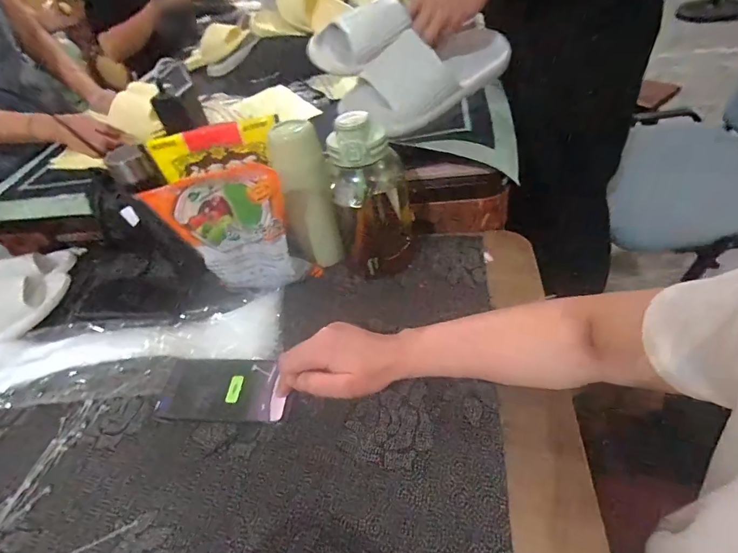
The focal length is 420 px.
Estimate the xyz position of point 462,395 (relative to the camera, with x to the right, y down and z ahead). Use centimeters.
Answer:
(9.9, 12.5, 43.8)

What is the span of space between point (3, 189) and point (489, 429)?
38.60 inches

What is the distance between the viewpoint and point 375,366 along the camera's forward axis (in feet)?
1.360

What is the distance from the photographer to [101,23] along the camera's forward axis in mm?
1663

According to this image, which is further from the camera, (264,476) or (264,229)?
(264,229)

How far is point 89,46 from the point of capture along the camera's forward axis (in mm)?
1778

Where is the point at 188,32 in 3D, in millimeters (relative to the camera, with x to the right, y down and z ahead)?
(-671, -910, 1547)

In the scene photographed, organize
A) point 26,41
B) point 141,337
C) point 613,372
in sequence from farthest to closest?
1. point 26,41
2. point 141,337
3. point 613,372

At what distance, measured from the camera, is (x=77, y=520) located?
41.3cm

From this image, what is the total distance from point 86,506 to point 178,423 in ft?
0.361

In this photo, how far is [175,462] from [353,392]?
213 mm

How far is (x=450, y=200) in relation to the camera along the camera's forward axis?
61.8cm

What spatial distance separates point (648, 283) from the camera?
4.414ft

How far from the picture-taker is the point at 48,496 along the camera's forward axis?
1.438ft

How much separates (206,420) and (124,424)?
108 millimetres

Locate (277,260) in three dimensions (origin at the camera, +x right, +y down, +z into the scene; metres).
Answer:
(-0.127, -0.022, 0.574)

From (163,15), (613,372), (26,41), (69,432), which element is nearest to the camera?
(613,372)

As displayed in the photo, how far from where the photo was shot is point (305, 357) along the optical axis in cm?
42.1

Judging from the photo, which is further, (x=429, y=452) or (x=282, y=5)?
(x=282, y=5)

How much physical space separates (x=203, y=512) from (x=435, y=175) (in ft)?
1.602

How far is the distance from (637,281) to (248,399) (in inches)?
52.59

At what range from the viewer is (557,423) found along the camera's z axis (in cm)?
39.8

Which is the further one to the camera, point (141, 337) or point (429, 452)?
point (141, 337)
